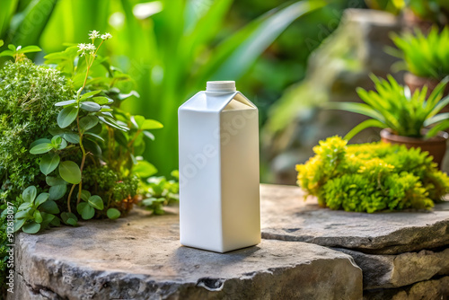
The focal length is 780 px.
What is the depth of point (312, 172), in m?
1.201
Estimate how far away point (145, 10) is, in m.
1.719
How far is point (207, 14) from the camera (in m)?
1.705
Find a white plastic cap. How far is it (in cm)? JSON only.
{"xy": [220, 86], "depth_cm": 100.2}
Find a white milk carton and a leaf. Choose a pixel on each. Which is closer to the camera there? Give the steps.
White milk carton: at (219, 169), depth ≈ 98.3 cm
Leaf: at (364, 127), depth ≈ 134.1 cm
Depths: 98.3 < 134.1
Closer: white milk carton
